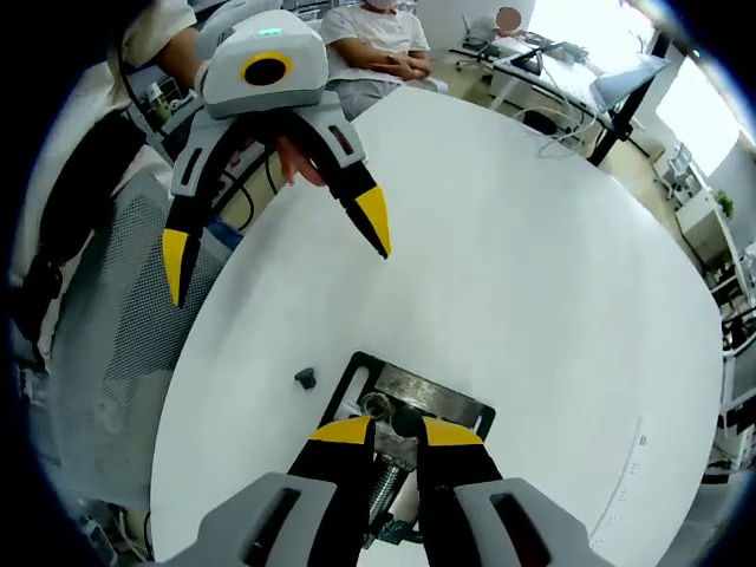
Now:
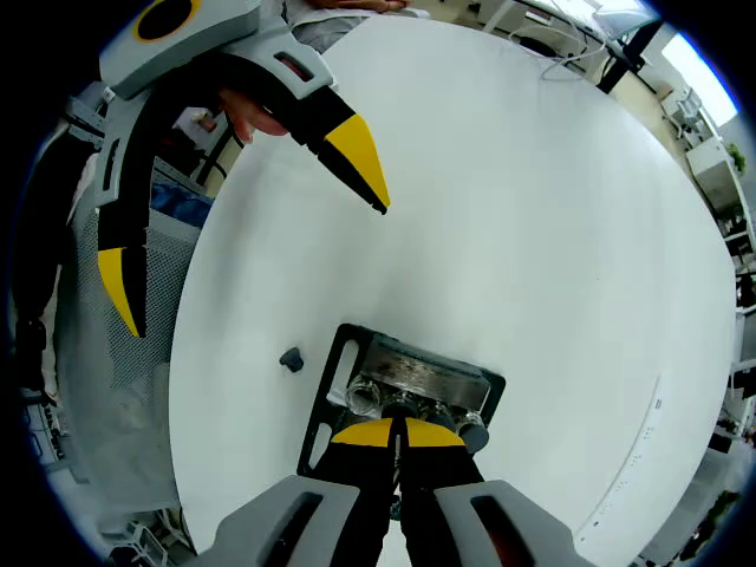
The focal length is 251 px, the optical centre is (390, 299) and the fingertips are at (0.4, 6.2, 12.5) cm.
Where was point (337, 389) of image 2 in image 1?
[348, 403]
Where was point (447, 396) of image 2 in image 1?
[447, 412]
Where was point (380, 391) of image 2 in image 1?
[390, 404]
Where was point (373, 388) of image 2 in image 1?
[385, 399]
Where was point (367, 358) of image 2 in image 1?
[381, 376]
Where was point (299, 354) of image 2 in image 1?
[313, 373]
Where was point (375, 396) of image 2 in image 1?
[386, 407]
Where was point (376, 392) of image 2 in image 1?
[387, 404]
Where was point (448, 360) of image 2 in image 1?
[446, 386]
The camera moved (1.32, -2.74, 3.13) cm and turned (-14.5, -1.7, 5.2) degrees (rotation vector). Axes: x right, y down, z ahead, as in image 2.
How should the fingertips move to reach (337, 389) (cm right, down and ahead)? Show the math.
Match in image 1: (348, 403)
Lens distortion: too large to triangulate
Estimated depth ≈ 18.7 cm
Right of the camera ≈ -4.2 cm
Down from the camera ≈ 7.1 cm
From the fingertips = (right, down, depth) - fingertips = (-4.2, 7.1, 18.7) - (0.4, 6.2, 12.5) = (-4.6, 0.9, 6.2) cm
Would closing now pinch that exact spot? no
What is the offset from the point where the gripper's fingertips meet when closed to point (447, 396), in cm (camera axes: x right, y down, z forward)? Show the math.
Match in image 1: (447, 412)
Lens distortion: small
Corrected for the turn = (447, 412) rotated by (14.5, 1.7, -5.2) degrees = (457, 337)
Shift in y = 337 - 396 = -59 px
Pixels from centre = 337 - 299 = 38 px
Depth = (focal length * move down - pixels from centre * move ahead) / shift = (251 * (-2.74) - 38 * 3.13) / (-59) = (-687.74 - 118.94) / (-59) = -806.68 / (-59) = 13.7 cm
Right of the camera ≈ 3.3 cm
Down from the camera ≈ 5.7 cm
From the fingertips = (right, down, depth) - fingertips = (3.3, 5.7, 13.7) - (0.4, 6.2, 12.5) = (2.9, -0.5, 1.2) cm
Would closing now pinch that exact spot? maybe
